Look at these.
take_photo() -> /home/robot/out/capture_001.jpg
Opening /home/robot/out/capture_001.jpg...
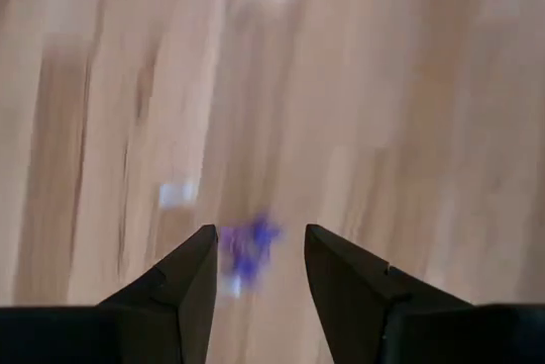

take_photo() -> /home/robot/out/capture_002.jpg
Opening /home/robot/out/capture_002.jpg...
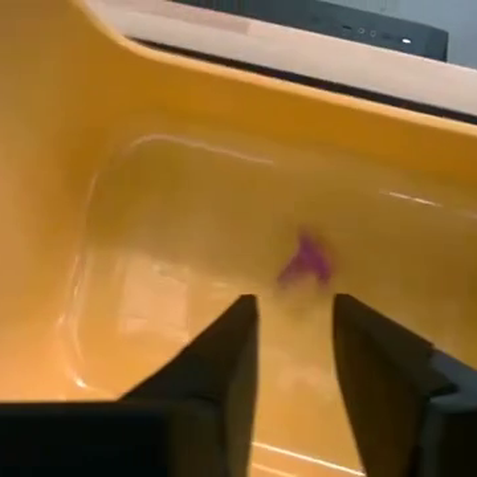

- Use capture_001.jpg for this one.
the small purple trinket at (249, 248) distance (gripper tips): 0.13 m
